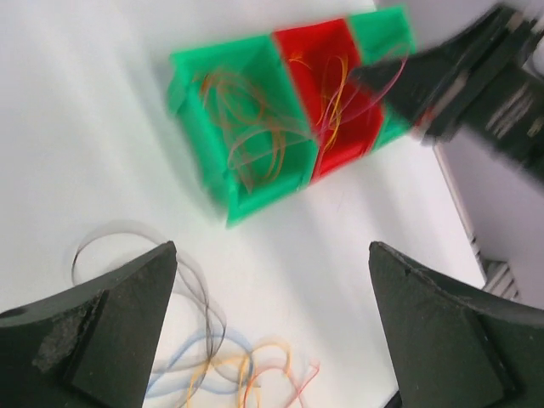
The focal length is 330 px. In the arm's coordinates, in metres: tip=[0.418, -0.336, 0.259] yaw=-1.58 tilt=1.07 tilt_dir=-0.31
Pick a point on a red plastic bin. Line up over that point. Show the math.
Red plastic bin: pixel (320, 53)
Spot straight below the gripper: (167, 245)
Gap right in the picture ≈ 0.194 m
Gap up in the picture ≈ 0.263 m
Picture right, in the arm's axes = (cos(yaw), sin(yaw)) = (cos(-1.58), sin(-1.58)) = (-0.009, -1.000)
Picture up, in the arm's axes = (-sin(yaw), cos(yaw)) = (1.000, -0.009)
Move = gap right × picture right + gap up × picture up = 0.194 × (-0.009, -1.000) + 0.263 × (1.000, -0.009) = (0.261, -0.196) m
Target = tip + move = (0.418, -0.336) + (0.261, -0.196) = (0.679, -0.532) m
Length of the move = √(0.261² + (-0.196)²) = 0.326 m
Lined up before moving (within 0.02 m)? 0.326 ≥ 0.02, so no
